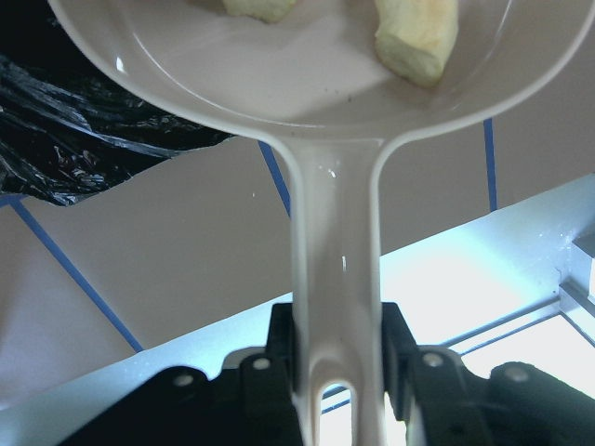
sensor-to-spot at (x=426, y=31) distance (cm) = 20
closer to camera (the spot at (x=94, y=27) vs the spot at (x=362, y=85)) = spot at (x=94, y=27)
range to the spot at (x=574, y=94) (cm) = 48
